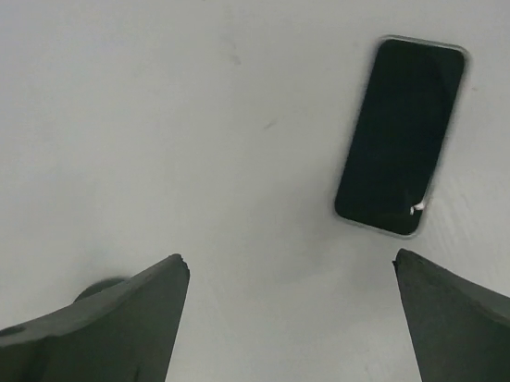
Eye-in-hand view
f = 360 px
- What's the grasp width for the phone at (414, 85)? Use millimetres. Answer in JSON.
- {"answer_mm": 67}
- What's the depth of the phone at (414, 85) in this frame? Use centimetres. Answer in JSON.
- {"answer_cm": 27.1}
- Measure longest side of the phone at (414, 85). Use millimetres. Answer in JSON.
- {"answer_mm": 145}
